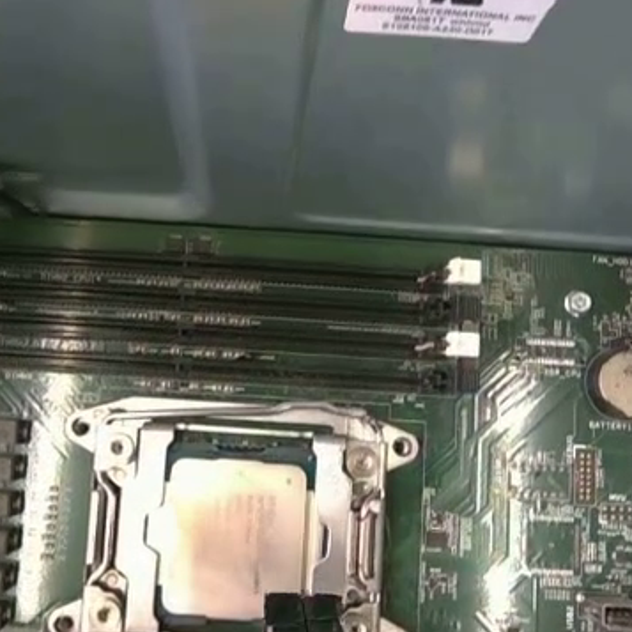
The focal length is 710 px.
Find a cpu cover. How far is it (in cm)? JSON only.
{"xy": [115, 528], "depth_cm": 19.8}
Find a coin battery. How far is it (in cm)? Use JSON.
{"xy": [620, 377], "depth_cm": 20.4}
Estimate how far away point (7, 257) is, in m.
0.208
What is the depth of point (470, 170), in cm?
16.6
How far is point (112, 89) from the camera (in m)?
0.142
